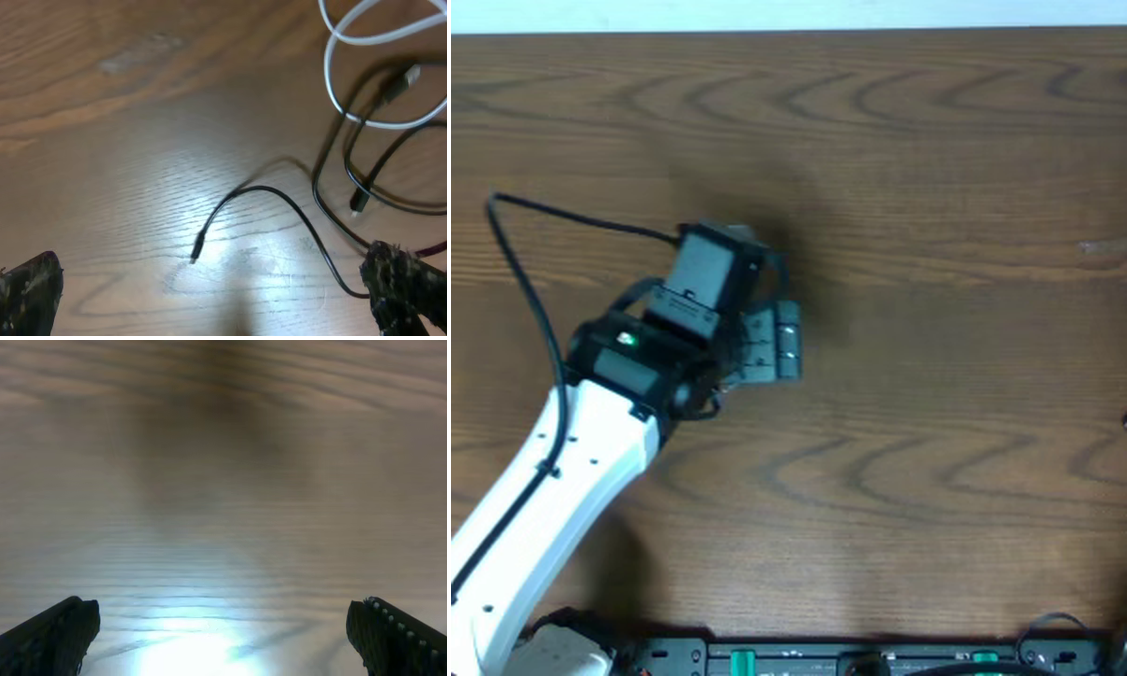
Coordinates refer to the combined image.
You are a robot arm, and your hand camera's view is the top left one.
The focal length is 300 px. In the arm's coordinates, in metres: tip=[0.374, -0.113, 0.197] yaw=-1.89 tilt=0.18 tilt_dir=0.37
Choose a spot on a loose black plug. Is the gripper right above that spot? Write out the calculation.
Loose black plug: pixel (198, 251)
Going straight down, the gripper lands at: (230, 142)
Gap right in the image ≈ -0.031 m
Gap up in the image ≈ -0.128 m
Image right, in the arm's axes = (cos(yaw), sin(yaw)) = (cos(-1.89), sin(-1.89)) = (-0.314, -0.949)
Image up, in the arm's axes = (-sin(yaw), cos(yaw)) = (0.949, -0.314)
Move = gap right × image right + gap up × image up = -0.031 × (-0.314, -0.949) + (-0.128) × (0.949, -0.314) = (-0.112, 0.070) m
New position = tip + move = (0.374, -0.113) + (-0.112, 0.070) = (0.262, -0.043) m
Length of the move = √((-0.112)² + 0.070²) = 0.132 m
Lined up (within 0.02 m)? 0.132 ≥ 0.02, so no
